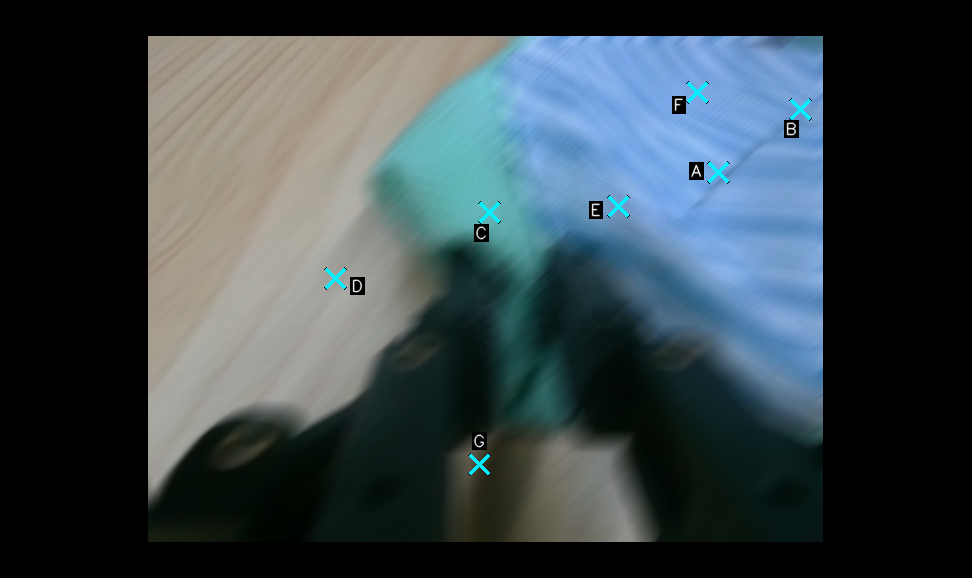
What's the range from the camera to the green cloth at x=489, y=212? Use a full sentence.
The camera's distance to the green cloth at x=489, y=212 comes out to 9.5 centimeters.
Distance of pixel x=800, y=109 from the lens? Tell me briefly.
Along the camera's viewing axis, pixel x=800, y=109 is 13.4 centimeters out.
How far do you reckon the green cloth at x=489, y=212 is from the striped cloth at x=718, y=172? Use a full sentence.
Between the green cloth at x=489, y=212 and the striped cloth at x=718, y=172, the distance is 7.2 centimeters.
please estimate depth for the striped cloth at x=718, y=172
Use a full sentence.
The striped cloth at x=718, y=172 appears at a camera distance of 12.6 centimeters.
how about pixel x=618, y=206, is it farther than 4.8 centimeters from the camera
yes
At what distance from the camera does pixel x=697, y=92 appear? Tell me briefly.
Pixel x=697, y=92 lies at roughly 13.9 centimeters from the camera.
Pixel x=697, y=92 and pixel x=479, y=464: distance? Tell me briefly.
The distance from pixel x=697, y=92 to pixel x=479, y=464 is 12.5 centimeters.
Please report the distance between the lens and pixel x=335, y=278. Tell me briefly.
The camera's distance to pixel x=335, y=278 comes out to 11.5 centimeters.
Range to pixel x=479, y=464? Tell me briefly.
Pixel x=479, y=464 lies at roughly 9.6 centimeters from the camera.
